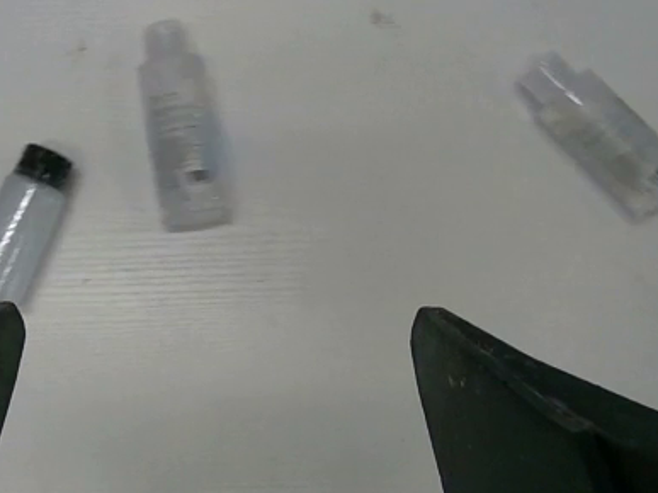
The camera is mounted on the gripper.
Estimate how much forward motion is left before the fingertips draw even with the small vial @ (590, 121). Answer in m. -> 0.225m
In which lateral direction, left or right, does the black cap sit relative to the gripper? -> left
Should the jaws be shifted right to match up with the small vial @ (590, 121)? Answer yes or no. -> yes
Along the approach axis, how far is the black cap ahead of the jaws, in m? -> 0.183m
